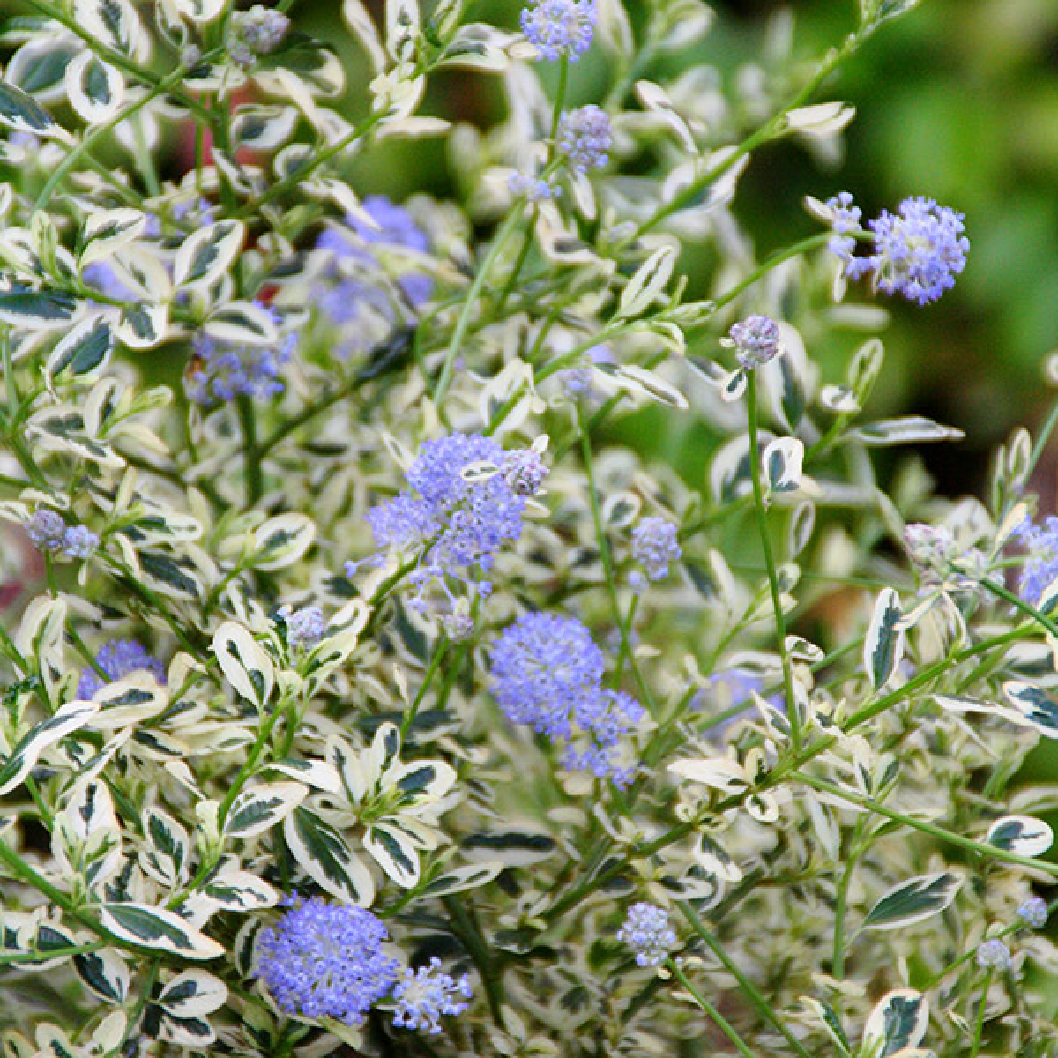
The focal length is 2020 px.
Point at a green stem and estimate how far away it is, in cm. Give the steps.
Position in the image: (771, 561)
Edge pixels: (746, 374), (799, 748)
Size in pixels = √((799 − 746)² + (748 − 374)²) = 378 px
True size ≈ 6.2 cm
Distance = focal length × true size / size in pixels = 2020 × 6.2 / 378 = 33.1 cm
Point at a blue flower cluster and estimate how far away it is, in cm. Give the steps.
Position in the image: (459, 503)
Edge pixels: (379, 545), (538, 455)
Size in pixels = √((538 − 379)² + (545 − 455)²) = 183 px
True size ≈ 3.0 cm
Distance = focal length × true size / size in pixels = 2020 × 3.0 / 183 = 33.1 cm
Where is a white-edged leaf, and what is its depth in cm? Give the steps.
Position in the image: (157, 930)
Edge pixels: (99, 908), (223, 953)
Size in pixels = √((223 − 99)² + (953 − 908)²) = 132 px
True size ≈ 2.0 cm
Distance = focal length × true size / size in pixels = 2020 × 2.0 / 132 = 30.6 cm
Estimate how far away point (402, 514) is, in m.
0.333
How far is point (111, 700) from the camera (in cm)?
34.2
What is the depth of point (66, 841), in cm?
32.1
